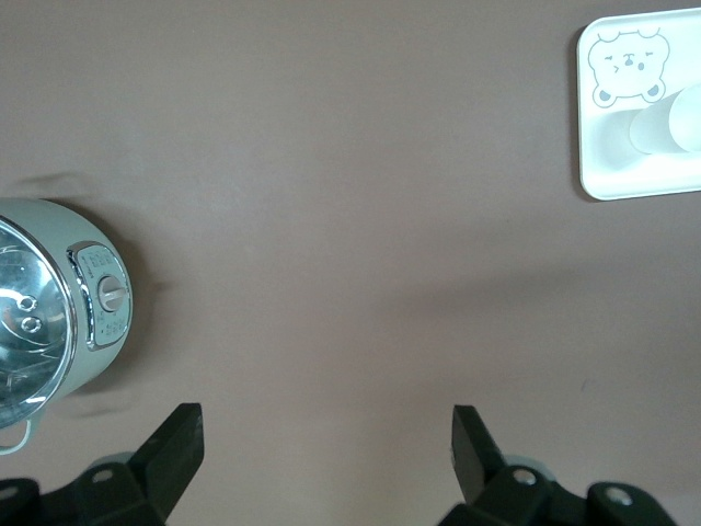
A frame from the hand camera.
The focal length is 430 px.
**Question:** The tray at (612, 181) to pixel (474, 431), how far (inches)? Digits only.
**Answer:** 21.4

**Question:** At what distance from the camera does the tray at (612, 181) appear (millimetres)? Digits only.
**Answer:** 550

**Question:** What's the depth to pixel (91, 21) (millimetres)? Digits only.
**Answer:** 512

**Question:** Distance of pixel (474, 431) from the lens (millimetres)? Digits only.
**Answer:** 128

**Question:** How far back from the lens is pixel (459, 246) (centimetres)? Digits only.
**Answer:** 56.0

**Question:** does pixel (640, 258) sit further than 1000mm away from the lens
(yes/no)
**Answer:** No.

